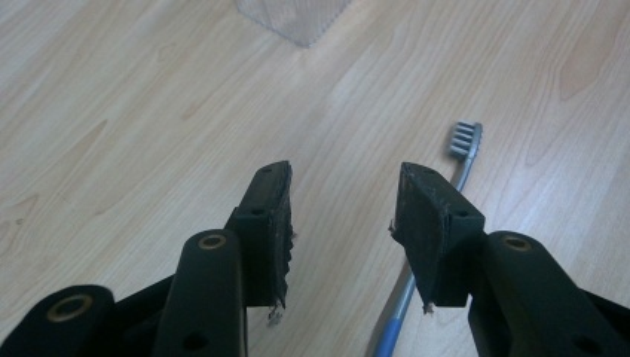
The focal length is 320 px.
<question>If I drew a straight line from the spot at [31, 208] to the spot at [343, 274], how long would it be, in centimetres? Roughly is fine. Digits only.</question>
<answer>23</answer>
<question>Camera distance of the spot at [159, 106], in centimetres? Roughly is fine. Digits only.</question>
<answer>25</answer>
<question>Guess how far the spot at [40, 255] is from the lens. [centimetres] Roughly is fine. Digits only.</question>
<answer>22</answer>
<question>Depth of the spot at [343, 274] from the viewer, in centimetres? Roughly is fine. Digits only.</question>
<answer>20</answer>
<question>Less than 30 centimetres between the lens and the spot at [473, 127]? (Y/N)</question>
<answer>Y</answer>
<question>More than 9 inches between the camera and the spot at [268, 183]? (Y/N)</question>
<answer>N</answer>
